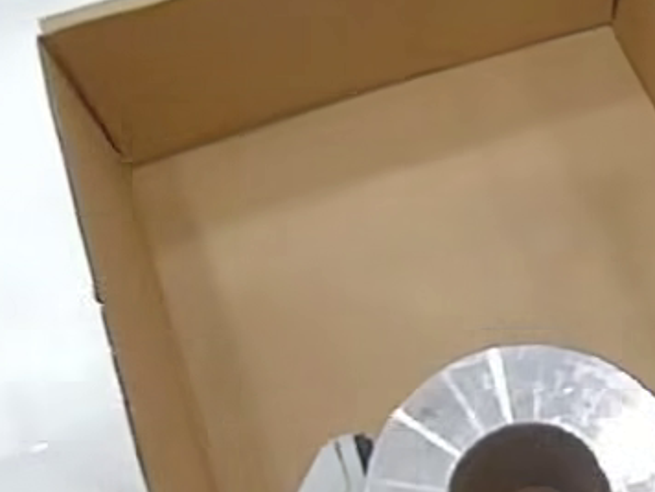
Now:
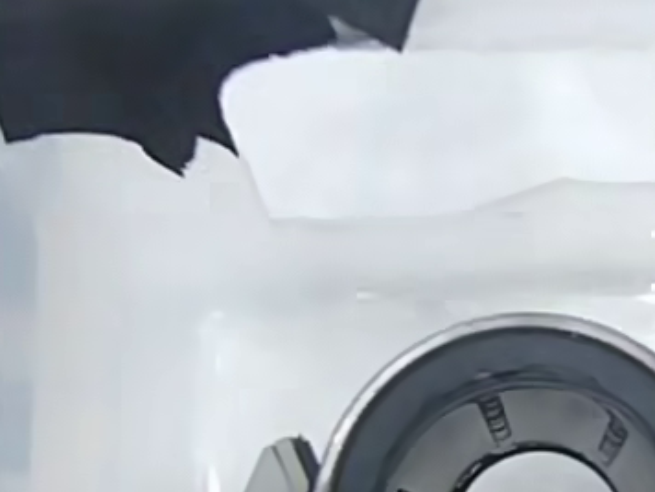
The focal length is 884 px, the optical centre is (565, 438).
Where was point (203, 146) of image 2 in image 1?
out of view
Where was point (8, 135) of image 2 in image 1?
out of view
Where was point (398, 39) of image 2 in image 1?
out of view
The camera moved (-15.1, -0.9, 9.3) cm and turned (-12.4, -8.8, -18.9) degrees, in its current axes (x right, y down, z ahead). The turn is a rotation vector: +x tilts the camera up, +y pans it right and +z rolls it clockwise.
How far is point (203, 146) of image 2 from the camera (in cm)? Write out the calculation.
In image 1: out of view, so can't triangulate
Depth by eye ≈ 13.8 cm
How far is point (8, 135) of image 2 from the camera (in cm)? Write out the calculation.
In image 1: out of view, so can't triangulate
Depth by eye ≈ 13.2 cm
